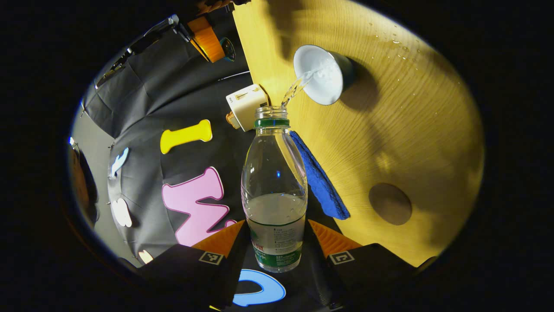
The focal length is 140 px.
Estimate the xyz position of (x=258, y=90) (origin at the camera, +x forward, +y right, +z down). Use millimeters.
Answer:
(482, -72, -302)

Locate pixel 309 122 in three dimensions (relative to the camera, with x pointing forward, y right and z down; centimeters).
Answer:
(28.2, 7.0, -8.7)

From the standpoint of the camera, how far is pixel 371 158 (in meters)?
0.145

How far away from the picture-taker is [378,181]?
0.146 meters

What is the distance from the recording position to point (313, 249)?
0.087 m

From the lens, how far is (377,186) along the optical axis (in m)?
0.151

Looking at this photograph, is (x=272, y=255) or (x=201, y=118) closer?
(x=272, y=255)

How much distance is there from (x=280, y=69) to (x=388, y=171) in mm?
319

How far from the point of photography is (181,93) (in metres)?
0.594

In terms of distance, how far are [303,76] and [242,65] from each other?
71.0 centimetres

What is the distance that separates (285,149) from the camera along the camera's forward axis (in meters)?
0.098

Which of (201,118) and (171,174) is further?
(201,118)

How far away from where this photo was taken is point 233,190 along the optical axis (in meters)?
0.466

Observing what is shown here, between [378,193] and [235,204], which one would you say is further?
[235,204]

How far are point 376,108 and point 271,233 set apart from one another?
0.161 m

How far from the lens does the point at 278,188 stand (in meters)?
0.095

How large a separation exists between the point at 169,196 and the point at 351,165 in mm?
620
